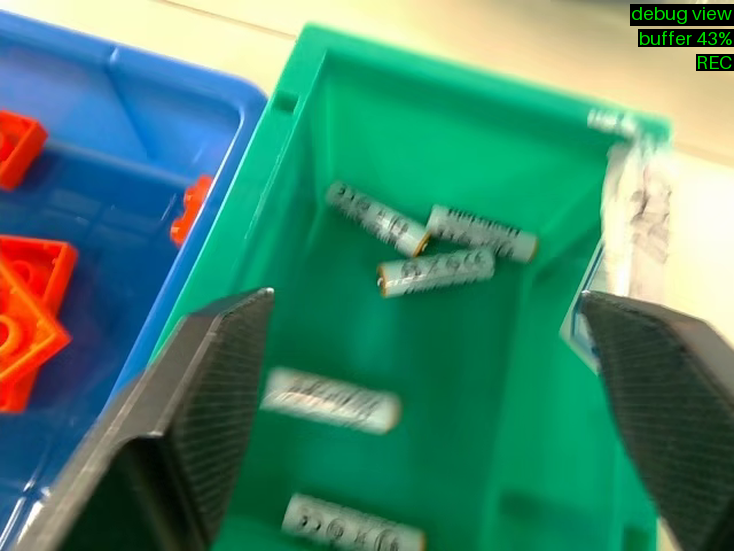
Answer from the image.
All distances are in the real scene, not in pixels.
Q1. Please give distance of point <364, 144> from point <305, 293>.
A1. 6.7 centimetres.

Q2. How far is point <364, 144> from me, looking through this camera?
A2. 18.8 centimetres.

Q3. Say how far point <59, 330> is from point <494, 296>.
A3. 17.7 centimetres.

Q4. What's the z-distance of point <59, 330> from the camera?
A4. 16.6 centimetres.

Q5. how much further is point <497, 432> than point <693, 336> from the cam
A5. 11.2 centimetres.

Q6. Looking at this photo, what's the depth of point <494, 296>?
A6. 20.5 centimetres.

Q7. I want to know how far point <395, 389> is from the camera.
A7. 18.5 centimetres.

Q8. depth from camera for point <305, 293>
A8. 19.4 centimetres.

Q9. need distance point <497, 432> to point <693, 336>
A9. 12.4 centimetres.

